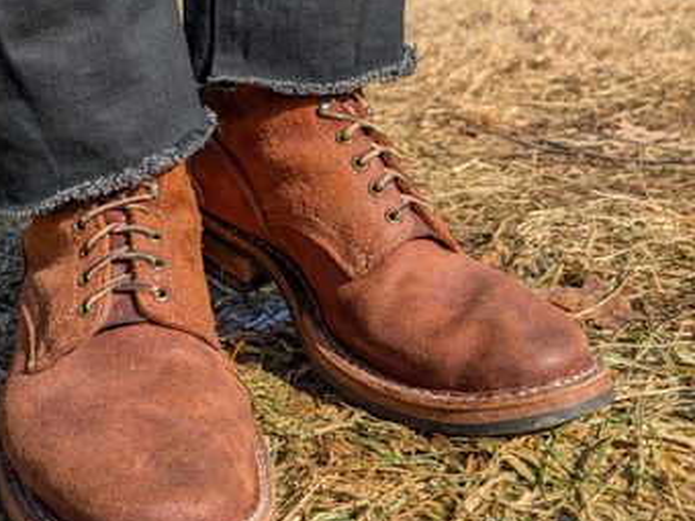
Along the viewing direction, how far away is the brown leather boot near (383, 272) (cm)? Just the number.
74.3
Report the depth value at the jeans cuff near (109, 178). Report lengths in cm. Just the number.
70.3
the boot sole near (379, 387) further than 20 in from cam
Yes.
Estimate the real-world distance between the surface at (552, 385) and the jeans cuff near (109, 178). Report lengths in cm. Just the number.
23.0
